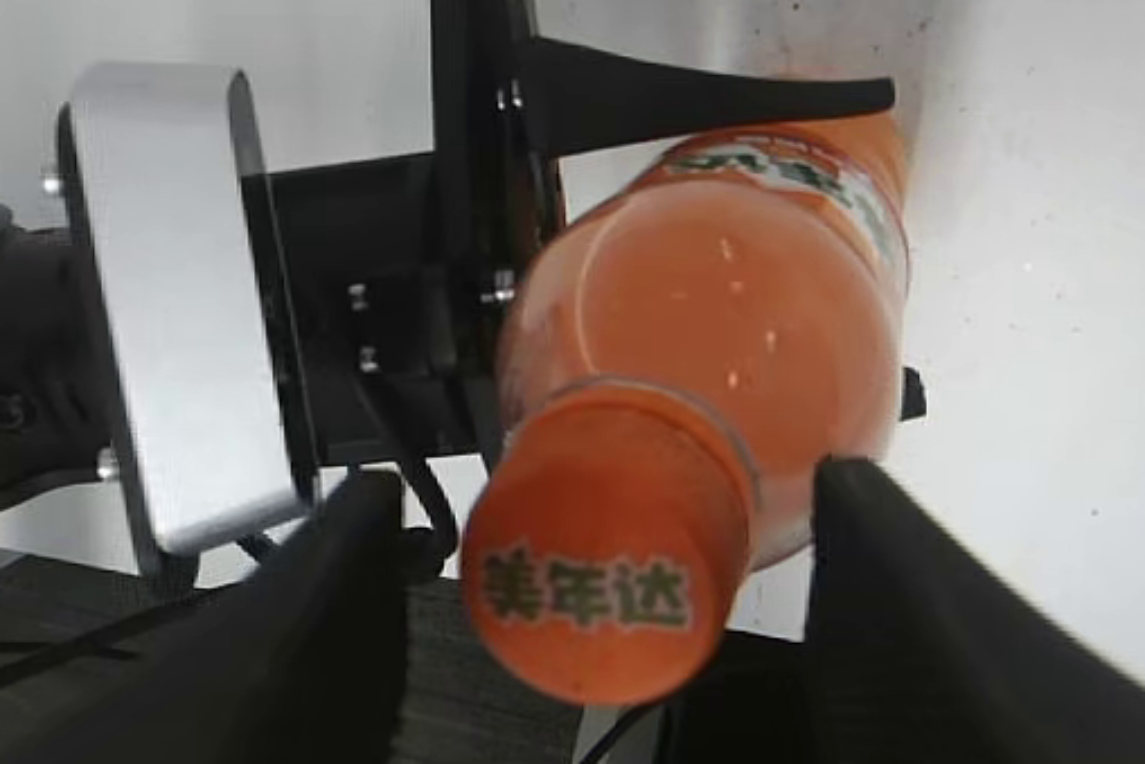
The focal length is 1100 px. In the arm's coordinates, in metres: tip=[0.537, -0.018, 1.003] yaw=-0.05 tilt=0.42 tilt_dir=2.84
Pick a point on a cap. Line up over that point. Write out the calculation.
Cap: pixel (605, 591)
Where the gripper would land: (610, 544)
Offset right in the image: about 0.005 m
Offset up in the image: about 0.002 m
Image right, in the arm's axes = (cos(yaw), sin(yaw)) = (cos(-0.05), sin(-0.05)) = (0.999, -0.050)
Image up, in the arm's axes = (-sin(yaw), cos(yaw)) = (0.050, 0.999)
Move = offset right * image right + offset up * image up = 0.005 * (0.999, -0.050) + 0.002 * (0.050, 0.999) = (0.005, 0.002) m
New position = tip + move = (0.537, -0.018) + (0.005, 0.002) = (0.542, -0.016) m
Length of the move = sqrt(0.005^2 + 0.002^2) = 0.005 m
Already lined up (within 0.02 m)? 0.005 < 0.02, so yes
